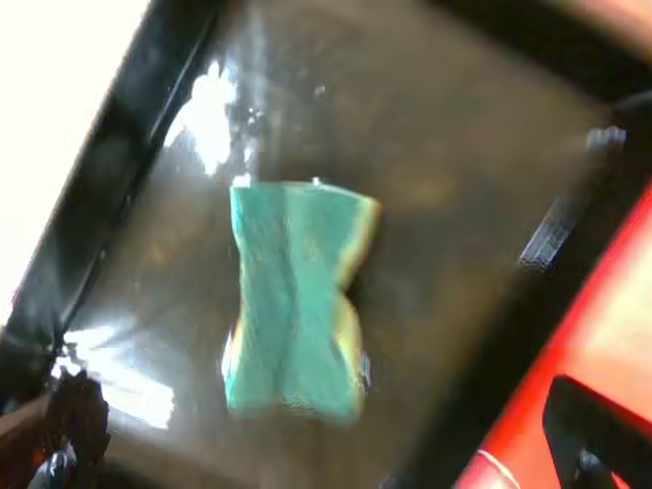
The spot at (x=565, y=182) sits 20 cm from the camera.
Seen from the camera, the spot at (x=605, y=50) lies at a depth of 19 cm.
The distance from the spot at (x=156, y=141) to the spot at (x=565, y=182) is 19 cm.
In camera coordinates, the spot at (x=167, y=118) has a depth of 20 cm.
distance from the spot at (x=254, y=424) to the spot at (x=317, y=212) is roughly 11 cm
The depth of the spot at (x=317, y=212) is 18 cm.
